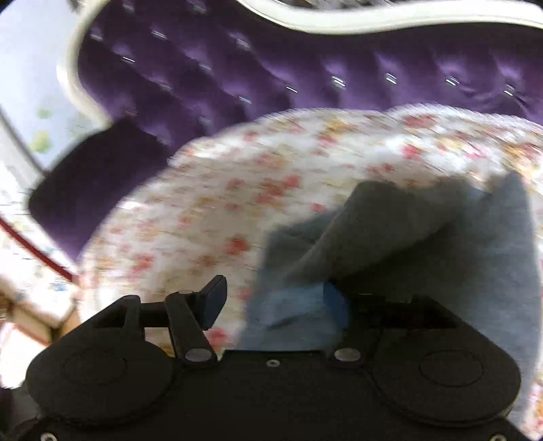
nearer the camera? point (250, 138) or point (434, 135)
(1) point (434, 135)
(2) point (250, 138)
1
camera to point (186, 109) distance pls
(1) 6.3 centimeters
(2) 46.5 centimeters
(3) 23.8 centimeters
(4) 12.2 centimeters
2
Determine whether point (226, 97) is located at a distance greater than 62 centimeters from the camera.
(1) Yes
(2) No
2
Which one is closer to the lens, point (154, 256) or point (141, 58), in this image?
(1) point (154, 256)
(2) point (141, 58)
1
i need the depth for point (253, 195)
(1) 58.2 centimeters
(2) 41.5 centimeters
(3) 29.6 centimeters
3
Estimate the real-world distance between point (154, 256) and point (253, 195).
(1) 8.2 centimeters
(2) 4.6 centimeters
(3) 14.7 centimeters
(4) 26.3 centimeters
3
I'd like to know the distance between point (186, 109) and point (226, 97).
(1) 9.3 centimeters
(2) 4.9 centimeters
1
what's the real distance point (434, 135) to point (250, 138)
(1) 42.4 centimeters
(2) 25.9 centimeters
2
